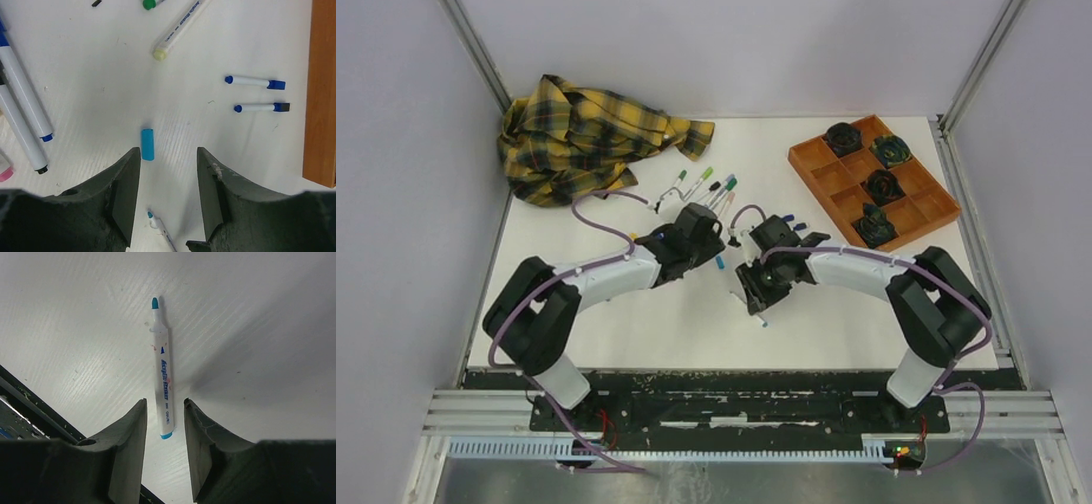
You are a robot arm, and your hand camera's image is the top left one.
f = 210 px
* **the pale-tipped marker at 178,29 side-to-side offset from the fingertips:** 1.1cm right
* **jaw tips to the loose teal cap at 148,144 forward along the tool axis:** 3.4cm
* **camera range to the orange tray at 320,89:** 31.9cm
* **the orange tray at 320,89 L/R of the gripper:** right
* **end effector lateral offset to the loose teal cap at 148,144:** 2.0cm left
* **the pale-tipped marker at 178,29 observed depth:** 19.7cm
